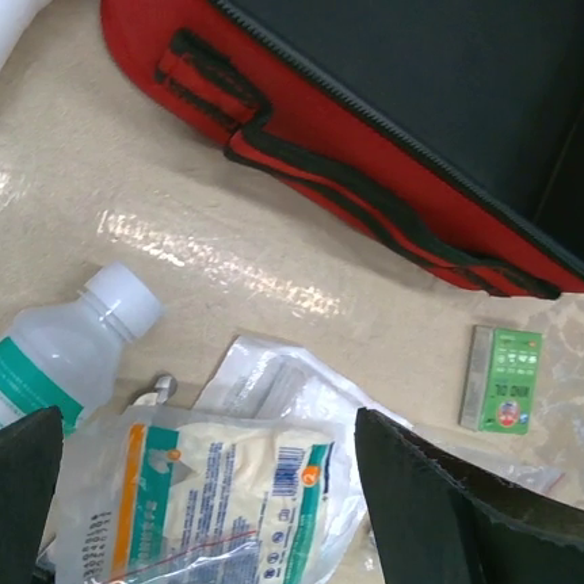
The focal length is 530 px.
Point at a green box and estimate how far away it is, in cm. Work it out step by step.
Location: (506, 355)
Edge pixels: (493, 432), (509, 331)
Size in pixels = √((509 - 493)² + (432 - 331)²) = 102 px
Physical size ≈ 5.5 cm
Depth = focal length × physical size / size in pixels = 530 × 5.5 / 102 = 28.6 cm
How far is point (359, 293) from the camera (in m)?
0.265
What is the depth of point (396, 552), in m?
0.113
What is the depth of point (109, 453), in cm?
21.9
